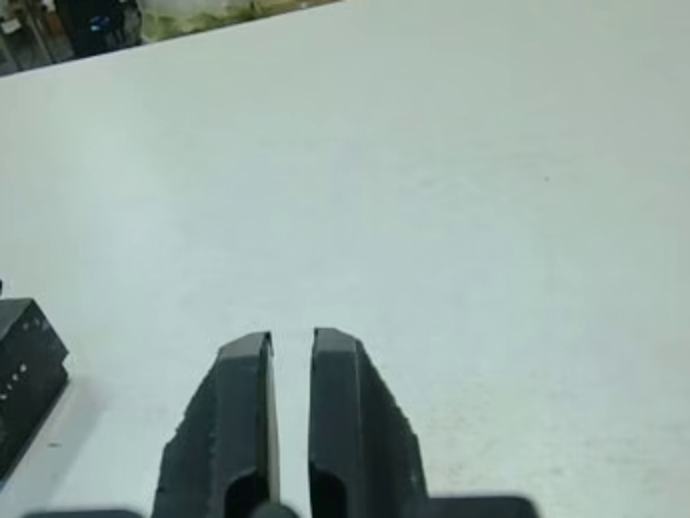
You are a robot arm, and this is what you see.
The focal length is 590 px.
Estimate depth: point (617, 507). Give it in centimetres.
12.9 cm
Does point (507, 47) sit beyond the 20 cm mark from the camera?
Yes
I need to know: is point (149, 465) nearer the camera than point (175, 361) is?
Yes
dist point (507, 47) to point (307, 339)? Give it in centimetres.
28.7 cm
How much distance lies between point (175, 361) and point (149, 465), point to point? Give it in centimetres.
4.7 cm
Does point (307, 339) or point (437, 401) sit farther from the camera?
Point (307, 339)
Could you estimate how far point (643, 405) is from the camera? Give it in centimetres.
15.3 cm
